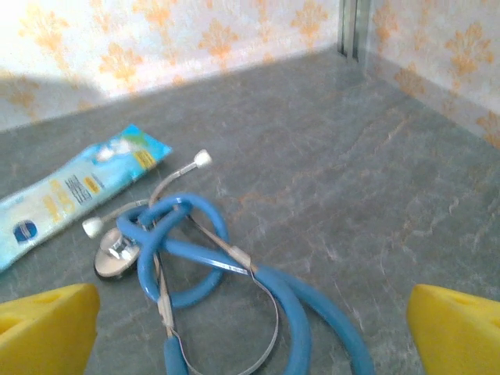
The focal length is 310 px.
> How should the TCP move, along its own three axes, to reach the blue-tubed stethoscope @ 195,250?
Left 3.4 centimeters, down 4.0 centimeters, forward 7.5 centimeters.
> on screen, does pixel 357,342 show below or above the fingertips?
Below.
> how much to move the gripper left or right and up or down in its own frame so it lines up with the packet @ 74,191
Left 14.9 centimeters, down 4.3 centimeters.
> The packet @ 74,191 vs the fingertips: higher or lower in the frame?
Higher.
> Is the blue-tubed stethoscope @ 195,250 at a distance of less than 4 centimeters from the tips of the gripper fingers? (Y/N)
N.
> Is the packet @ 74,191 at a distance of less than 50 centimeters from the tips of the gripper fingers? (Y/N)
Y.
